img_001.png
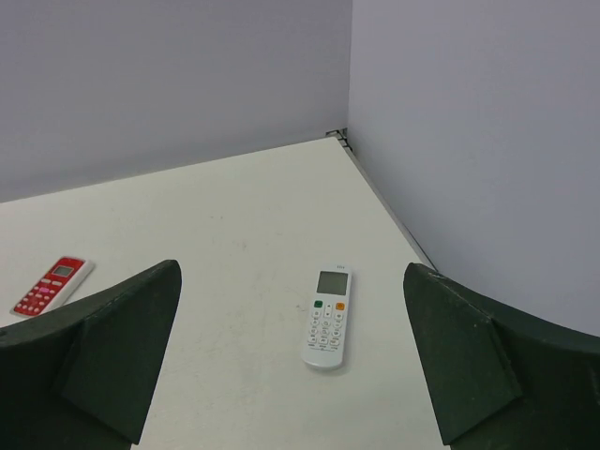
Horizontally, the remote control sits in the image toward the left.
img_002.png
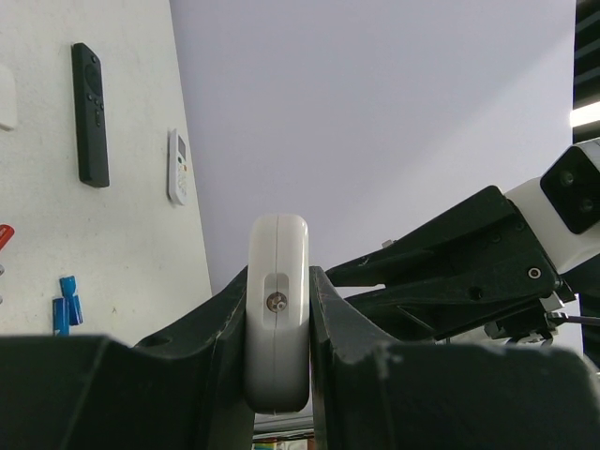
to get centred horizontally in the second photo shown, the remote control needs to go right.
